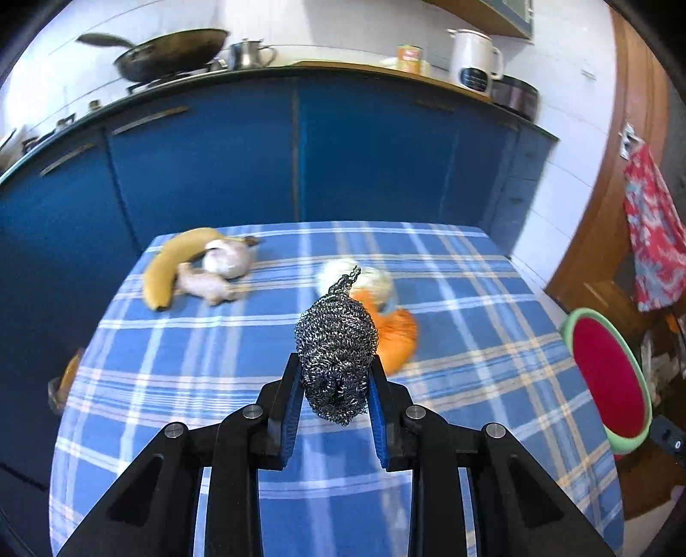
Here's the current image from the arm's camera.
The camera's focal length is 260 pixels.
Depth estimate for the surface at (371, 459), please. (in centimetres)
Answer:
Approx. 15.5 cm
Identify whichever of the checked tablecloth at (214, 364) and the surface at (292, 424) lies farther from the camera.
Answer:
The checked tablecloth at (214, 364)
What's the distance to the surface at (446, 110) from the camera position, in centimetres?
Answer:
Approx. 54.2 cm
Does the surface at (215, 417) appear closer to the camera than the surface at (302, 204) in this picture?
Answer:
Yes
how far apart the surface at (446, 110) and the checked tablecloth at (214, 364)
(in centimetres)
Answer:
Approx. 76.2 cm
ok so the surface at (220, 111) and the surface at (332, 142), which one is further away from the camera in this shot
Answer:
The surface at (332, 142)
What distance is there between the surface at (220, 111) and the surface at (302, 204), in centimetres?
Answer:
Approx. 28.5 cm
